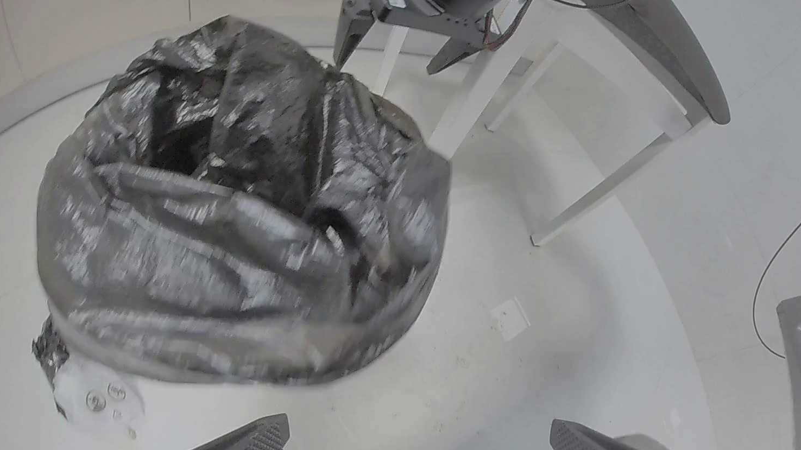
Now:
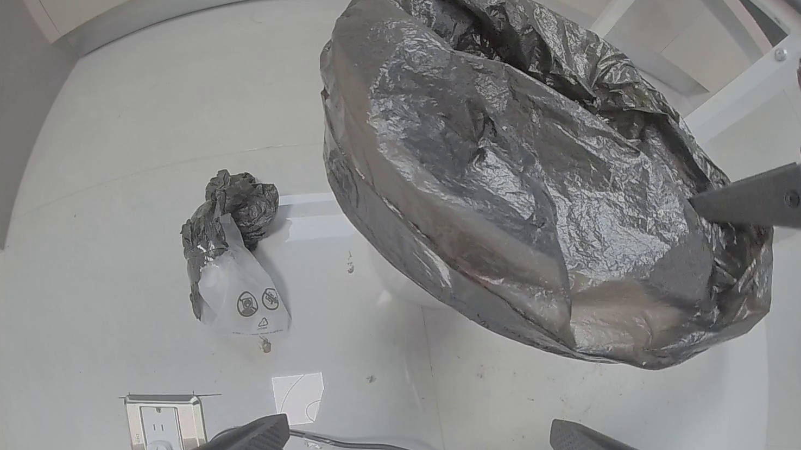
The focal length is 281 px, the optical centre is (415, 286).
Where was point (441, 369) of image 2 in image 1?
[289, 413]
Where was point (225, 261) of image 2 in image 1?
[69, 368]
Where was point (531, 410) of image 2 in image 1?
[397, 424]
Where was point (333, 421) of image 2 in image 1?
out of view
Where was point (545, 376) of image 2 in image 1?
[402, 388]
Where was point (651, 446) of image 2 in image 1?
[554, 414]
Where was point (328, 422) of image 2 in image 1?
out of view
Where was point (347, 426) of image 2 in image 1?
out of view
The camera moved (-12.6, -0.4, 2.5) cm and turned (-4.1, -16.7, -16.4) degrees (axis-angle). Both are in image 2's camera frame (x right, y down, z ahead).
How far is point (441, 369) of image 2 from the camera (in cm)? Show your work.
In image 1: (289, 413)
Lens distortion: too large to triangulate
Depth ≈ 33.2 cm
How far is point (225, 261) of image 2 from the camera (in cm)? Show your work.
In image 1: (69, 368)
Lens distortion: too large to triangulate
Depth ≈ 23.5 cm
